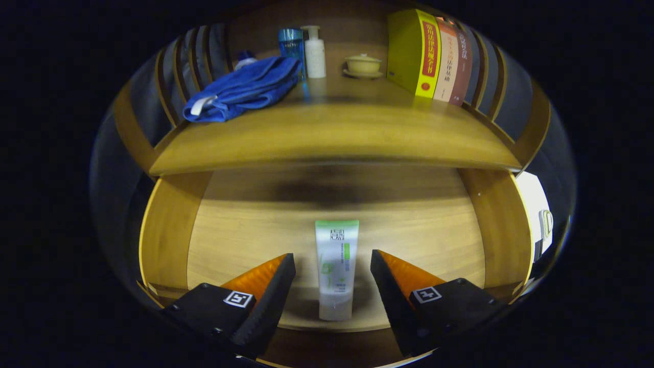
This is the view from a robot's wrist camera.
Straight-line distance, the point at column 252, row 198 to the folded blue towel located at column 242, row 89: 7 inches.
Judging by eye, the folded blue towel located at column 242, row 89 is 6 inches from the camera.
When the countertop located at column 332, row 133 and the saucer located at column 363, row 75 are compared by camera distance, the farther is the saucer.
In camera coordinates, the point at column 420, row 284 has a depth of 3 inches.
From where the picture was taken, the point at column 254, row 93 is about 6 inches away.
The distance from the countertop located at column 332, row 133 to the saucer located at column 363, row 75 is 10 inches.
Relative to the camera, the point at column 252, row 198 sits at a depth of 10 inches.
Measured from the camera, the point at column 379, row 161 is 5 inches away.
